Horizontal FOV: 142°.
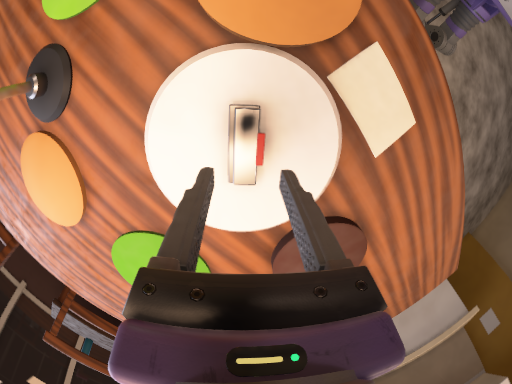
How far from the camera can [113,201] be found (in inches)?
10.20

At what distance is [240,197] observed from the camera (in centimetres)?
25.3

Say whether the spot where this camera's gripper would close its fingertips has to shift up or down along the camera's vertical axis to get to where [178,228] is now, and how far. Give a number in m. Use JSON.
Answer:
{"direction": "down", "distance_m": 0.029}

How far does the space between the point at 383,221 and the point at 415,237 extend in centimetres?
13.6

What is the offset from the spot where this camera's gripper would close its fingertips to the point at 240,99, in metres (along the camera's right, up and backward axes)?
(-0.009, 0.083, -0.028)

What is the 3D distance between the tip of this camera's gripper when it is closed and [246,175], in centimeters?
5.8

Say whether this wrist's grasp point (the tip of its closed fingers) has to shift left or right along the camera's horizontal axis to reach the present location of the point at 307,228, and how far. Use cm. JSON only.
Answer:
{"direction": "right", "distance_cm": 3.3}

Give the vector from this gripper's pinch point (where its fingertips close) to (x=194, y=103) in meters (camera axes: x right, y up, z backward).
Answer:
(-0.057, 0.080, -0.026)

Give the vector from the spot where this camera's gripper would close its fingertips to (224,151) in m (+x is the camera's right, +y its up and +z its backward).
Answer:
(-0.028, 0.033, -0.055)

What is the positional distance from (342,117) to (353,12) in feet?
0.43

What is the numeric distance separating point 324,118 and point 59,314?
1.27m

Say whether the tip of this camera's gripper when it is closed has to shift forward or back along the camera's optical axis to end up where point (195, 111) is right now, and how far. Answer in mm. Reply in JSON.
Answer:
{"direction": "forward", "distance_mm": 31}

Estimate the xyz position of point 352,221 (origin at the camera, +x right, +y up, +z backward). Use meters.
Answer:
(0.152, -0.046, -0.299)

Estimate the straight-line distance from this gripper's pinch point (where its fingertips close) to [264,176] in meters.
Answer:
0.07

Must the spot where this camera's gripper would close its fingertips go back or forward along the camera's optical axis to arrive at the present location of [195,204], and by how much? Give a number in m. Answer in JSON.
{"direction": "back", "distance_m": 0.056}

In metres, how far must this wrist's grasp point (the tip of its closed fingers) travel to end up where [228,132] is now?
0.07

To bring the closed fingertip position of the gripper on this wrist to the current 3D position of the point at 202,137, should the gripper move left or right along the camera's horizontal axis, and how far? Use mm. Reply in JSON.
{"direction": "left", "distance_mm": 51}

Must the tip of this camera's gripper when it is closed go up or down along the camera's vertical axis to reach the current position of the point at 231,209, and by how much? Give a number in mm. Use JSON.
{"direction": "down", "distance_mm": 34}

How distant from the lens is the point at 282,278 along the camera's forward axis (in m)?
0.06

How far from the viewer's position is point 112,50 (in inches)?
6.31
